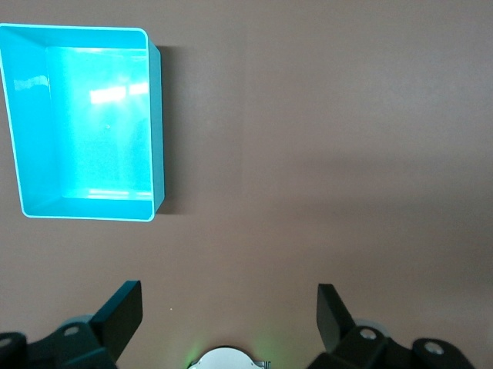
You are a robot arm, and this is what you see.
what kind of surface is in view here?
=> It's a smooth, slightly shiny brownish-grey surface.
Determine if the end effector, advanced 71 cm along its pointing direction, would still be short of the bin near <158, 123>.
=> No.
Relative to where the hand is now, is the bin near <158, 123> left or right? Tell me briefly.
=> Looks like left.
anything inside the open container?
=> no, it's empty
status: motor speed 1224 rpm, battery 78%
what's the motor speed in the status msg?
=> The motor speed is 1224 rpm.
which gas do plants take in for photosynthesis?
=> carbon dioxide
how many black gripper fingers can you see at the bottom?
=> two
